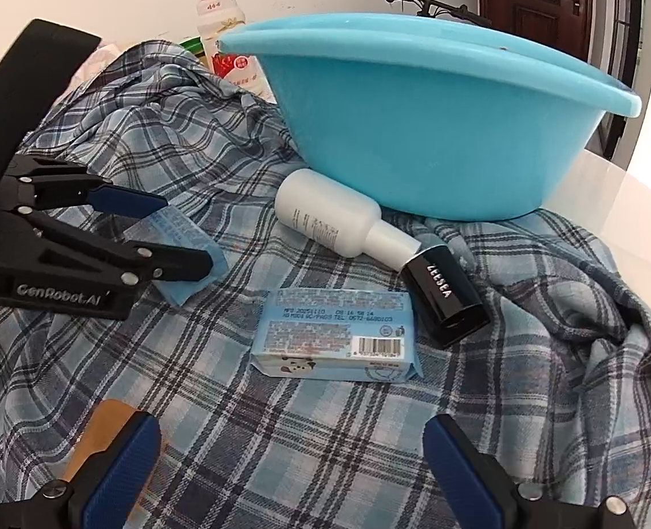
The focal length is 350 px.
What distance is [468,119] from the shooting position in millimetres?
146

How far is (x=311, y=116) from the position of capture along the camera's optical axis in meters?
0.194

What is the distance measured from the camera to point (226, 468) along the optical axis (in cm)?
13.6

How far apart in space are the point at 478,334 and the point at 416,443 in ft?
0.202

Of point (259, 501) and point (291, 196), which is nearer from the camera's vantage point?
point (259, 501)

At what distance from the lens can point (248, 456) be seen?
140 millimetres

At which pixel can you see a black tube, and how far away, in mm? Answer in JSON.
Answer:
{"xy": [443, 296], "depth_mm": 156}

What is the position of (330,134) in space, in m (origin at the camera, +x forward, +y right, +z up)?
(0.196, 0.004, 0.076)

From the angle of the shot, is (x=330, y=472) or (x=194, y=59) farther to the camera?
(x=194, y=59)

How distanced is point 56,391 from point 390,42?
26.2 cm

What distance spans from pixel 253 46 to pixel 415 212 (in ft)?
0.437

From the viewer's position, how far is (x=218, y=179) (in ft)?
0.986

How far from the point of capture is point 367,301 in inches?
6.69

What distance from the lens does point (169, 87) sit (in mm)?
353

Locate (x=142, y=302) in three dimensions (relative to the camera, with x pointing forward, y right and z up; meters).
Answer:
(0.211, -0.121, -0.023)

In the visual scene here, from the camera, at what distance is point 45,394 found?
16.4 centimetres

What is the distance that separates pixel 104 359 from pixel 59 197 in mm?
103

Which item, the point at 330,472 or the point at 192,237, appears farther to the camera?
the point at 192,237
